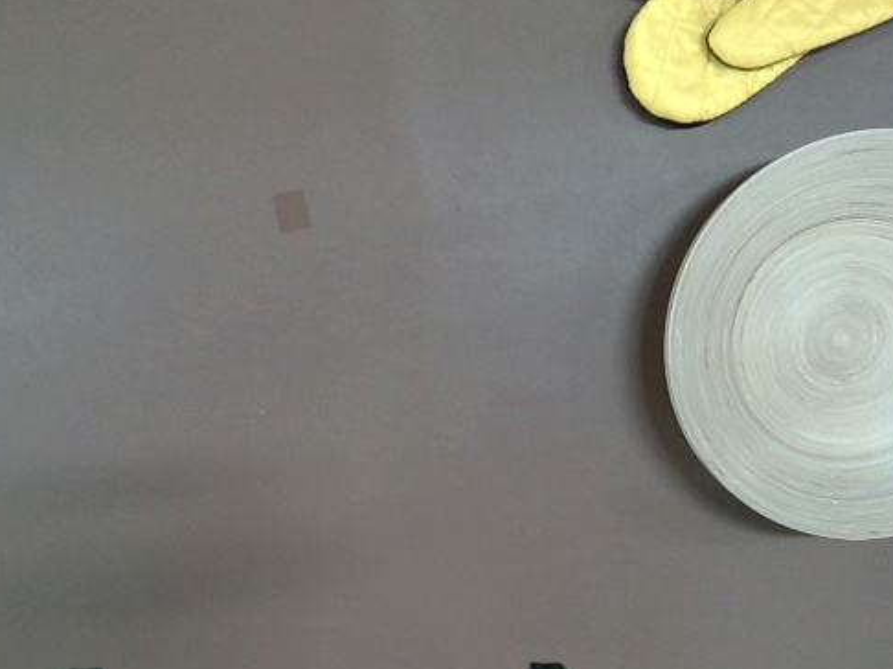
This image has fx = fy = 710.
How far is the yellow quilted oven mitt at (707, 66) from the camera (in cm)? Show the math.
Real size ≈ 10.0 cm
Edge pixels: (648, 0), (740, 103)
Apparent size = √((740 - 648)² + (103 - 0)²) = 138 px
Depth = focal length · real size / apparent size = 710 · 10.0 / 138 = 51.4 cm
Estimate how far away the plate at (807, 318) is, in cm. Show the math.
Real size ≈ 28.6 cm
Edge pixels: (806, 147), (806, 532)
Apparent size = 532 - 147 = 385 px
Depth = focal length · real size / apparent size = 710 · 28.6 / 385 = 52.7 cm
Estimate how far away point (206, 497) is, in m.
0.571
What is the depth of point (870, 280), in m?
0.536
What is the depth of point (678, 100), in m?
0.518
